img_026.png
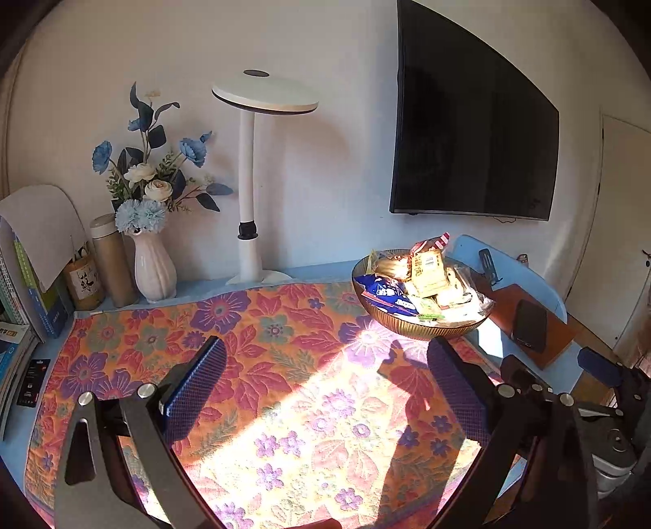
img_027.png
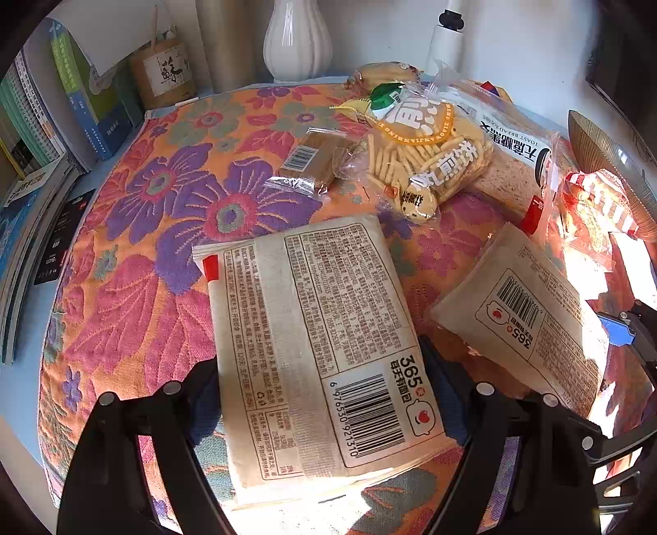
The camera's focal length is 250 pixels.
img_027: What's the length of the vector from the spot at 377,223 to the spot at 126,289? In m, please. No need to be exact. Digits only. 0.16
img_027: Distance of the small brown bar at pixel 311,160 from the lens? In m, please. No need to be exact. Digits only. 0.16
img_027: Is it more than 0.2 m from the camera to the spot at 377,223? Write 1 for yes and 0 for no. 0
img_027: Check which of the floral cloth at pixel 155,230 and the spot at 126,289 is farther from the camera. floral cloth at pixel 155,230
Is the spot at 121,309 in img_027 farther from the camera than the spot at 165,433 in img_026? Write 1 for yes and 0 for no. 1
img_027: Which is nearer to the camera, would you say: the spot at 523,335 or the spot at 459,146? spot at 523,335
